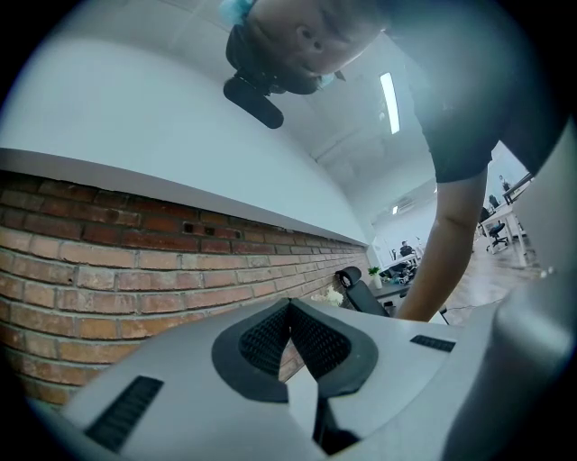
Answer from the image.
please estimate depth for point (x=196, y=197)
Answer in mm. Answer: The camera is 362 mm from point (x=196, y=197).
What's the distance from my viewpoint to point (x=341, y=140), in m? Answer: About 1.867 m from the camera.
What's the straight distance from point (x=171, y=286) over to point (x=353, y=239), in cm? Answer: About 179.5 cm.
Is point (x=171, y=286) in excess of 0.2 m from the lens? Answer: yes
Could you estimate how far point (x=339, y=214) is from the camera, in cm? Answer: 159.1 cm, roughly.
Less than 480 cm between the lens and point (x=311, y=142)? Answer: yes
